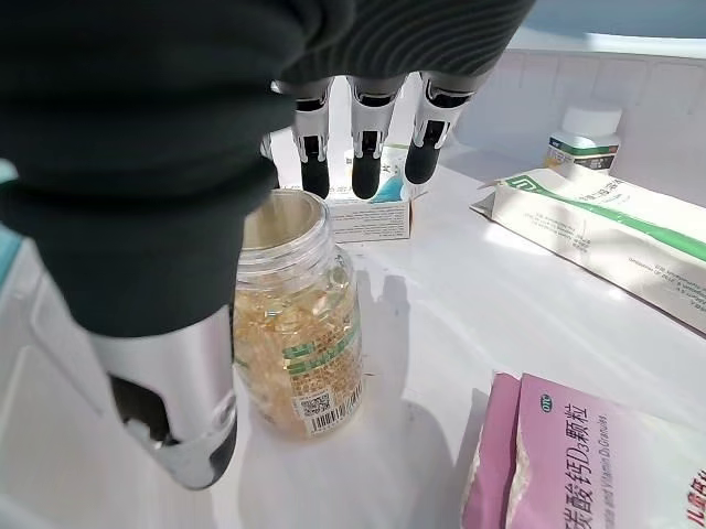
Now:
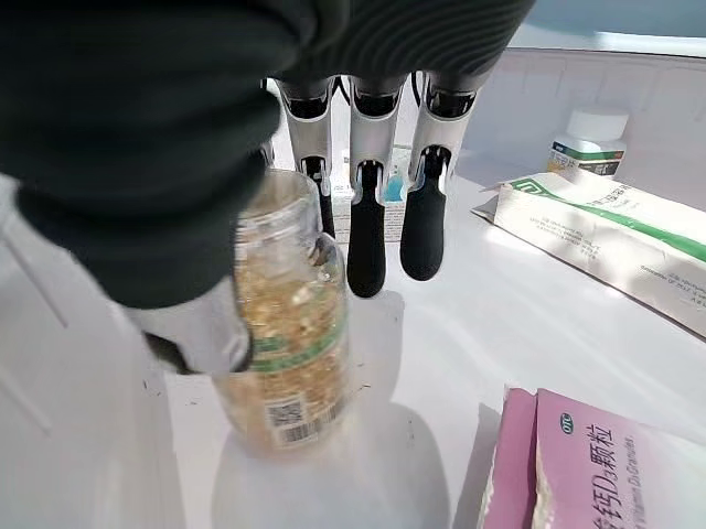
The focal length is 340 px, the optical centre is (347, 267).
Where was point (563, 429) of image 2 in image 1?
[542, 408]
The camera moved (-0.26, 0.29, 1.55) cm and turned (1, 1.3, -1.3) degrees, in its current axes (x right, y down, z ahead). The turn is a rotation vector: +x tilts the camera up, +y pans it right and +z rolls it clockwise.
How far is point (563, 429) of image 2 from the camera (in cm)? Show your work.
Same point in image 1: (542, 408)
Lens distortion: small
Without the rotation = (542, 408) rotated by (-1, -1.3, 1.3) degrees = (530, 417)
Parallax in x = 530 - 563 = -33 px
Pixels from centre = 530 - 347 = 183 px
Depth = (focal length * move right - pixels from centre * move ahead) / parallax = (340 * (-0.26) - 183 * 1.55) / (-33) = (-88.4 - 283.65) / (-33) = -372.05 / (-33) = 11.3 cm
